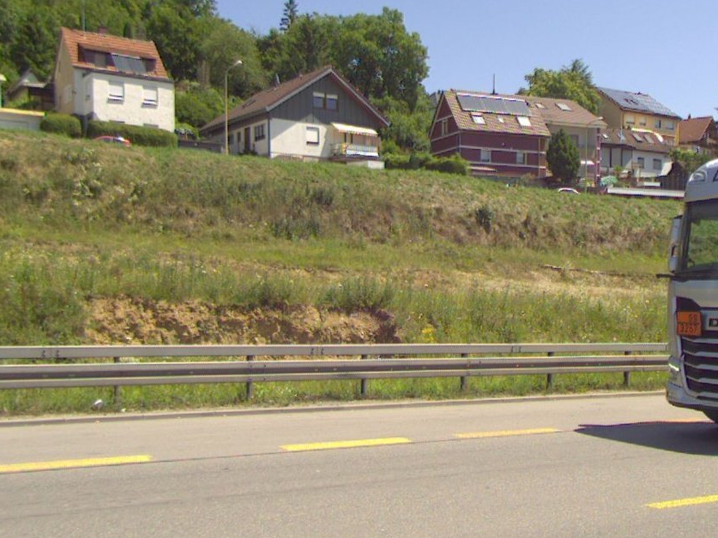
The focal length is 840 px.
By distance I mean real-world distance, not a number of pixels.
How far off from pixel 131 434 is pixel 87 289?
29.2 feet

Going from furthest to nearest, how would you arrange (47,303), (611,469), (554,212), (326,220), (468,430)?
(554,212)
(326,220)
(47,303)
(468,430)
(611,469)

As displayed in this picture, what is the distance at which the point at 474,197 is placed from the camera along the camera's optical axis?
51.5 m

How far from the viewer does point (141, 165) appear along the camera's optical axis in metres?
40.5

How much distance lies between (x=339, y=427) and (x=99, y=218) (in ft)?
89.1

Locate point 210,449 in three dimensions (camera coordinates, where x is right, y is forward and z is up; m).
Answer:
(-1.51, 8.66, -1.78)

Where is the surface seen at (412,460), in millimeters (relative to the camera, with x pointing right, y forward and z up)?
(530, 8203, -1809)

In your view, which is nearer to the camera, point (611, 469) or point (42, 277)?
point (611, 469)

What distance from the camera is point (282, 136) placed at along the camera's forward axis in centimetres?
6742

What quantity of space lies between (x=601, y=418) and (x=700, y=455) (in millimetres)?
2818

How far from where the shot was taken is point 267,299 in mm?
19394

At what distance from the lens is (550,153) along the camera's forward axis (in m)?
71.9

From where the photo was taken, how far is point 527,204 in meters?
54.3

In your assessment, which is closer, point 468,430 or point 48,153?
point 468,430

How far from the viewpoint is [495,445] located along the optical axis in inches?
361

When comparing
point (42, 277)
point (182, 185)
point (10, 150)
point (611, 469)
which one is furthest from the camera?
point (182, 185)

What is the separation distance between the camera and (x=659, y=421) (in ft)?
36.3

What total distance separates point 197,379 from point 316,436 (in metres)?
5.90

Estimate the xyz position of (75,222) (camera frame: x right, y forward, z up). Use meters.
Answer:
(-11.19, 34.26, 1.75)

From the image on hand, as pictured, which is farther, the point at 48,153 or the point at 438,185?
the point at 438,185

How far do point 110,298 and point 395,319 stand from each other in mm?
6367

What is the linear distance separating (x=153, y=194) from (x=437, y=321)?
71.3 feet

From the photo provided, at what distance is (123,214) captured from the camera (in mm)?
36441
